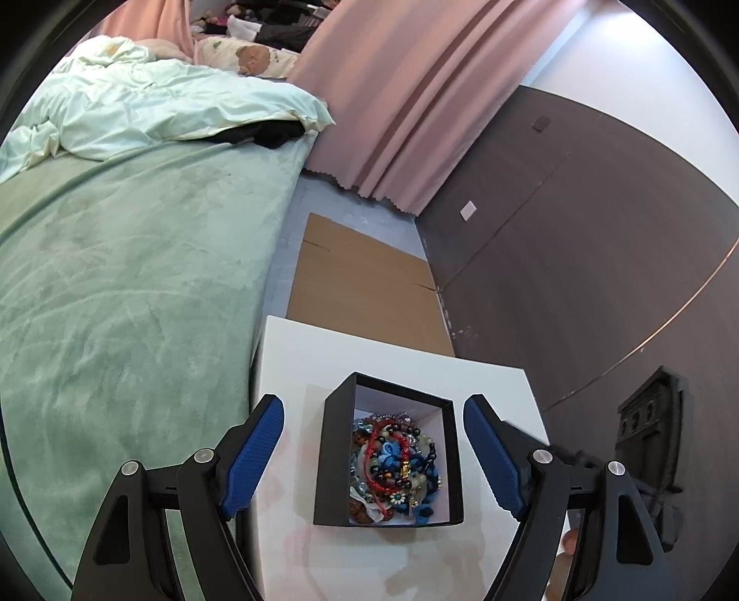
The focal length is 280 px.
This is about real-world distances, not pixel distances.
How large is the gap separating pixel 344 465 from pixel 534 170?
1.267m

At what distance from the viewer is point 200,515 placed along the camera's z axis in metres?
0.048

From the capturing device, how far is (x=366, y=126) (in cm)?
121.2

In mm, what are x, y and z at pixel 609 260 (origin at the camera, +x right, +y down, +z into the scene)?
(702, -179, 607)

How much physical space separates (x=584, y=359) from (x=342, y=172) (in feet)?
4.731

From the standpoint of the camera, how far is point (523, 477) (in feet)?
0.206

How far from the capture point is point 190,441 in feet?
0.546

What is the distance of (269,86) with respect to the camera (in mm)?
495

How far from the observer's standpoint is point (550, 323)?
767mm

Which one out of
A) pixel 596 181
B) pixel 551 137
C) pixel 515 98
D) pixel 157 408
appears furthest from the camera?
pixel 515 98

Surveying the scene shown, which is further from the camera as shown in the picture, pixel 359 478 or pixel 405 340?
pixel 405 340

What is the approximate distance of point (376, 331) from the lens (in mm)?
999

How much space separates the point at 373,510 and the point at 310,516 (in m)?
0.049

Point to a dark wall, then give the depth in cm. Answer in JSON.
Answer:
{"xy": [577, 230], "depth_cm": 72.8}

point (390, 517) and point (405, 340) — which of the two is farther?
point (405, 340)

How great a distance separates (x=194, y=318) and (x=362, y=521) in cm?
22.5

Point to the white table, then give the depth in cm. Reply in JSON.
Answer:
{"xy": [396, 370], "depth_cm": 32.0}

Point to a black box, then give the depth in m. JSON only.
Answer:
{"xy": [333, 444], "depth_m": 0.198}

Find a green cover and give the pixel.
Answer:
(115, 277)

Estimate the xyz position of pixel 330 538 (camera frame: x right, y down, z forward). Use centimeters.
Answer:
(-3.2, 16.9, 17.3)

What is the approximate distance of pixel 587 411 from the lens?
1.888ft
